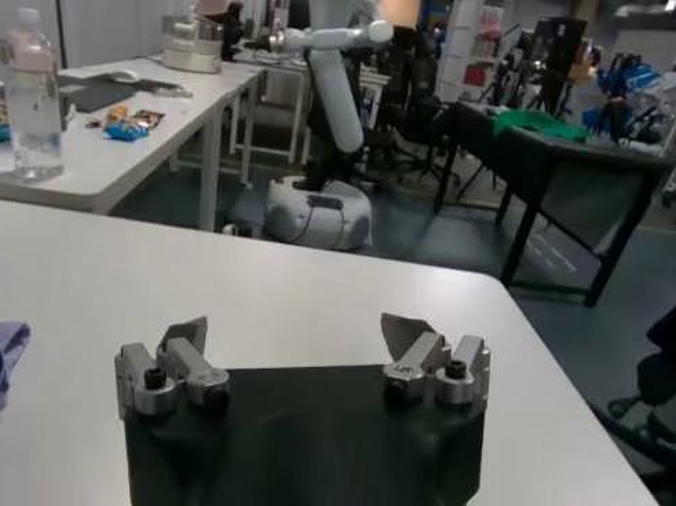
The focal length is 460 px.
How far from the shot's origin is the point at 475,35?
4.767 metres

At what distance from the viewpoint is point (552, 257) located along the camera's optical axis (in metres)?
2.879

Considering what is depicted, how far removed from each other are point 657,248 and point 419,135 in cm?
190.7

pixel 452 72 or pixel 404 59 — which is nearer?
pixel 404 59

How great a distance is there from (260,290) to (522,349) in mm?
291

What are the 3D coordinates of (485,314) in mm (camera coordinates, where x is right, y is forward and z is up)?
(174, 554, -73)

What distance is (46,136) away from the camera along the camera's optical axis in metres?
0.655

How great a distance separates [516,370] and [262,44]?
1790 millimetres

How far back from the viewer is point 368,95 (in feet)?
12.187

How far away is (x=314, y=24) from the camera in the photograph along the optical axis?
2.044 meters

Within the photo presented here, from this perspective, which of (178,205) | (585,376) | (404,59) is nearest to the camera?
(585,376)

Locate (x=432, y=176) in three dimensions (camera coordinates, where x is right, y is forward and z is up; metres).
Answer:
(0.822, 4.069, 0.668)

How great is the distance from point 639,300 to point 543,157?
3.754ft

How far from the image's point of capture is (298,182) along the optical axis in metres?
2.474

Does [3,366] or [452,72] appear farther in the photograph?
[452,72]

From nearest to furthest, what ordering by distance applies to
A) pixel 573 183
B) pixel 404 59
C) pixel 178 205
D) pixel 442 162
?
pixel 573 183 < pixel 178 205 < pixel 404 59 < pixel 442 162

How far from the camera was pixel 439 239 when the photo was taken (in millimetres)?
2866

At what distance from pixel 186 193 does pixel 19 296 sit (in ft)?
8.228

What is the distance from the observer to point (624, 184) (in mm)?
2204

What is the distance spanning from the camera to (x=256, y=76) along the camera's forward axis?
237.8 centimetres

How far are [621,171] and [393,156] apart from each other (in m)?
2.011

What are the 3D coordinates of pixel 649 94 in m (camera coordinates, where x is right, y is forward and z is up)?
(4.346, 6.695, 2.228)

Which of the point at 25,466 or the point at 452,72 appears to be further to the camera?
the point at 452,72
